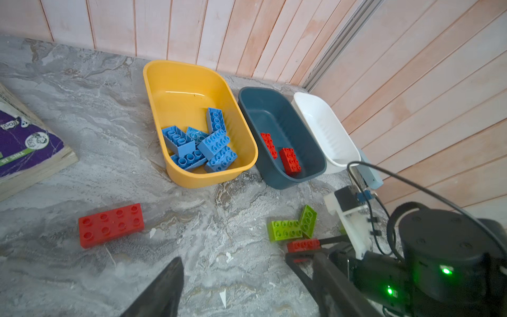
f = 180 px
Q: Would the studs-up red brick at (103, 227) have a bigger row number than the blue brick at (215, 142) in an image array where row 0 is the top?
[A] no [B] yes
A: [B] yes
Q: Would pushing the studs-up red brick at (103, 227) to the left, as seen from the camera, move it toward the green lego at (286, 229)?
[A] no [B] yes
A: [A] no
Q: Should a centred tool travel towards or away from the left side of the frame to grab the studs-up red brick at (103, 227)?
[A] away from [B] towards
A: [B] towards
